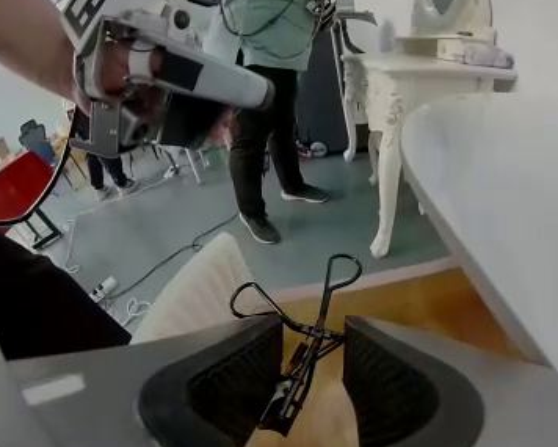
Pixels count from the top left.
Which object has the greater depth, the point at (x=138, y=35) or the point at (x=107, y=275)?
The point at (x=107, y=275).
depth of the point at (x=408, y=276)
About 19.5 cm.
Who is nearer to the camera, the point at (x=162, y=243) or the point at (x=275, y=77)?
The point at (x=275, y=77).
